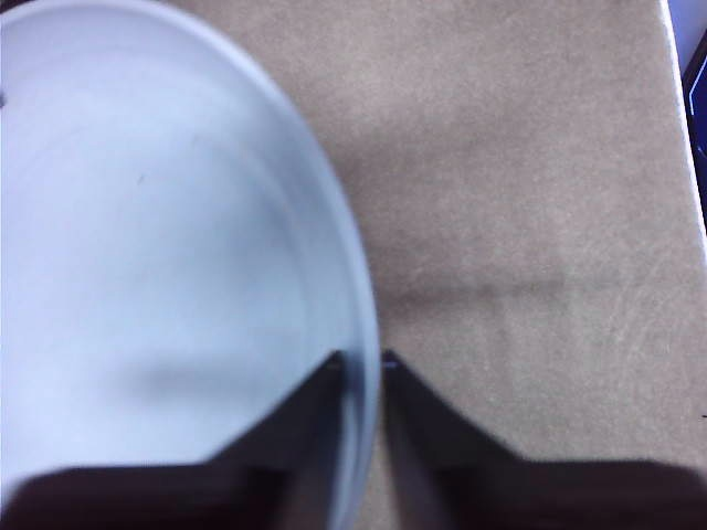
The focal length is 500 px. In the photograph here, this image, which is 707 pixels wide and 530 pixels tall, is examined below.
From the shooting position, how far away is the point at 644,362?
0.256 meters

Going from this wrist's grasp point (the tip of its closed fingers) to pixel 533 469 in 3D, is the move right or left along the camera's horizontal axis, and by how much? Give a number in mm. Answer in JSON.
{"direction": "right", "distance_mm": 19}

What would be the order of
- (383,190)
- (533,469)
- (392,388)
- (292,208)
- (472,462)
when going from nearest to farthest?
(533,469)
(472,462)
(392,388)
(292,208)
(383,190)

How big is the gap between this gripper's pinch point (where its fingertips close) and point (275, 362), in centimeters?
4.0

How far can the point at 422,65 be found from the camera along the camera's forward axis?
0.296 m

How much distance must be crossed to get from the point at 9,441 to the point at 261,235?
11.8 cm

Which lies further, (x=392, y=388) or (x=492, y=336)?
(x=492, y=336)

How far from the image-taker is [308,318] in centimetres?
15.8

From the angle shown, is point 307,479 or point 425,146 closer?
point 307,479

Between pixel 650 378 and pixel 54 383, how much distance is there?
0.873ft

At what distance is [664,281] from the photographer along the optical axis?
0.247 metres

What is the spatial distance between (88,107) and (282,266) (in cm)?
8.1

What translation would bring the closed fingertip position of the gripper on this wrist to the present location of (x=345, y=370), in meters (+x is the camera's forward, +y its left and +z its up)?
(0.011, 0.005, -0.003)

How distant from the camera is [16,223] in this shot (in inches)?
6.87

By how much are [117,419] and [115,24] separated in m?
0.127

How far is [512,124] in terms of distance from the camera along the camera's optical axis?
275 mm

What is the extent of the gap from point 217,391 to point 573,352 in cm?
19.4

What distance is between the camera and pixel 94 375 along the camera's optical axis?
174 millimetres

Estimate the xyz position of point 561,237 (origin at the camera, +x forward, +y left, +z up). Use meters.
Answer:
(0.269, -0.107, 0.015)

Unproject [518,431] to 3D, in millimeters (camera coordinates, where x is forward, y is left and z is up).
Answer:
(292, -91, -96)

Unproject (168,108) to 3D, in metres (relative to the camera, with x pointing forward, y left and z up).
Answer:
(0.159, 0.061, 0.050)

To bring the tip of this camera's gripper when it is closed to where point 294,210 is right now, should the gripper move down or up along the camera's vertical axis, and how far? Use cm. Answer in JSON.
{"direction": "up", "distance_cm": 4.4}

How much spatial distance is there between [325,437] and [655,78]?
0.237 m

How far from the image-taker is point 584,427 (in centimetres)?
27.4

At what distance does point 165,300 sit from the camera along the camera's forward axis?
0.170 metres

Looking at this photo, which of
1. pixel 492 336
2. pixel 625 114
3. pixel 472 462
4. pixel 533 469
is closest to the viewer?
pixel 533 469
